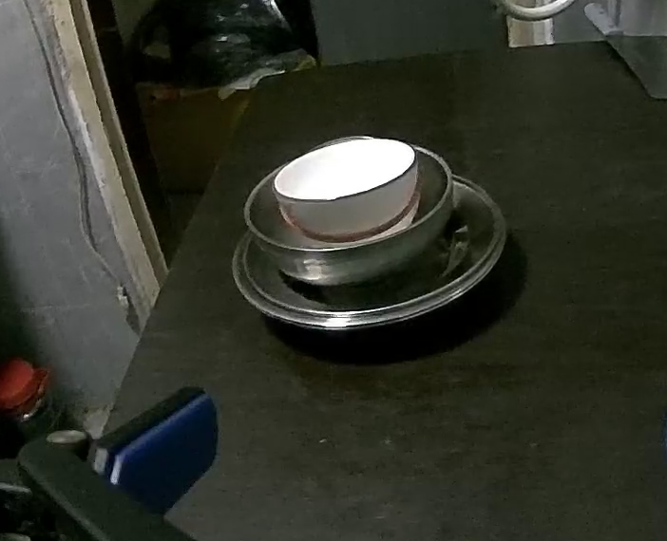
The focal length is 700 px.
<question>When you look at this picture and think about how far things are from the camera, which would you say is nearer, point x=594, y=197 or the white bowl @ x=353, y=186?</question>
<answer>The white bowl @ x=353, y=186</answer>
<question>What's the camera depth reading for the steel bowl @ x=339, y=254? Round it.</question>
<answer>0.39m</answer>
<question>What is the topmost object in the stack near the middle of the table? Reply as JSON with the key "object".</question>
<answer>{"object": "white bowl"}</answer>
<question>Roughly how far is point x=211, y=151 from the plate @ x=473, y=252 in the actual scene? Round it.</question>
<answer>1.77m</answer>
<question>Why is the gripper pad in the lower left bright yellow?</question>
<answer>The gripper pad in the lower left is not yellow; it is blue.</answer>
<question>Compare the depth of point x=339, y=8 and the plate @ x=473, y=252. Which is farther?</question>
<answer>Point x=339, y=8</answer>
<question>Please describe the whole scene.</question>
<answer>A dark tabletop fills most of the view, with a stack of dishes on it: metal dishware at the bottom and a white piece on top. Part of a black gripper reaches in from the lower left. Behind the table are a grey wall, a doorway-like frame and some dark plastic-looking material on top of a box.</answer>
